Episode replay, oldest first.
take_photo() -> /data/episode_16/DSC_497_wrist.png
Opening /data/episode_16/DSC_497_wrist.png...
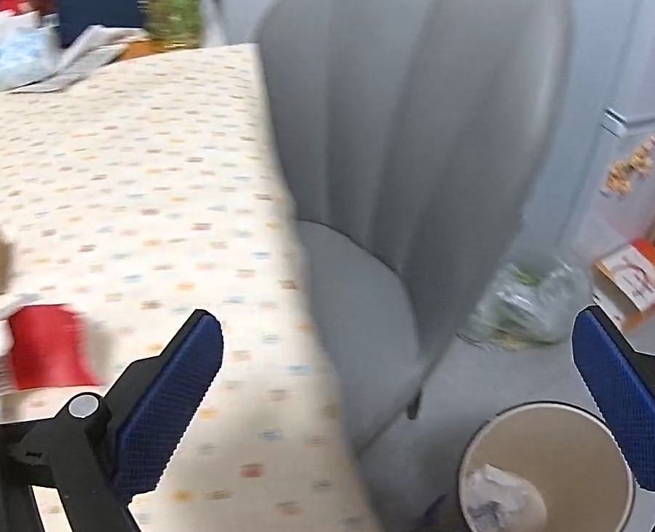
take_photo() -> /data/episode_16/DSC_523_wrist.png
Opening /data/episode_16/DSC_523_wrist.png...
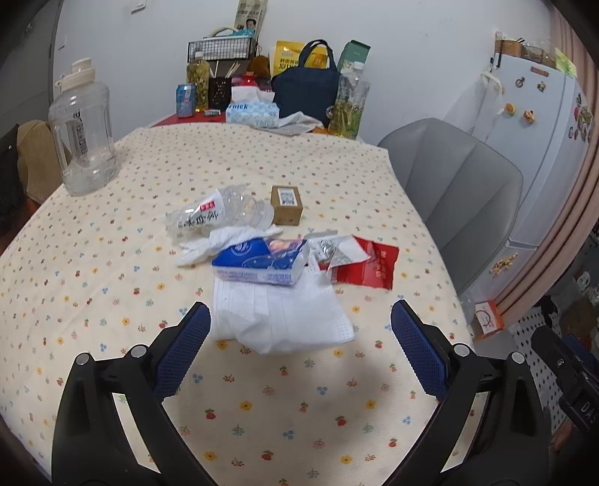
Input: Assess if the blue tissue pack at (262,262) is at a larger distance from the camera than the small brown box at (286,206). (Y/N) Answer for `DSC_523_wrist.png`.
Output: N
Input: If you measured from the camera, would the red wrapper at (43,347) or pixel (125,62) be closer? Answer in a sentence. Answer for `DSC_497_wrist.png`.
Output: That would be the red wrapper at (43,347).
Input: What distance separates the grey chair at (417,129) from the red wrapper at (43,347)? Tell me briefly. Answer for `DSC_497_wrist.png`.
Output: Straight line: 0.491 m.
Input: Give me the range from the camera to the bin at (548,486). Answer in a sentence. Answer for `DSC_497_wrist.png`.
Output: Its depth is about 0.621 m.
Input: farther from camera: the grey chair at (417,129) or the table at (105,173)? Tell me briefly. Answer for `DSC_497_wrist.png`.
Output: Looks like the grey chair.
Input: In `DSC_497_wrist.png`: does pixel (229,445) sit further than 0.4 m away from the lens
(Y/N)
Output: N
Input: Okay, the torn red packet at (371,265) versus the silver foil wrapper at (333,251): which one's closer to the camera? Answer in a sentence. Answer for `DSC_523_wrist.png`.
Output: The silver foil wrapper is nearer.
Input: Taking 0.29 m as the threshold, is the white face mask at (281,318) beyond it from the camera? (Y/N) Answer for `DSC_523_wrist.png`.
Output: N
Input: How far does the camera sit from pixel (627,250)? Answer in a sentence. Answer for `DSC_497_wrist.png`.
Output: That's 1.122 m.
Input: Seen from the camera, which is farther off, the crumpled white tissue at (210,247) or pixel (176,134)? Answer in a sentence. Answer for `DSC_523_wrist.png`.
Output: Pixel (176,134) lies farther out.
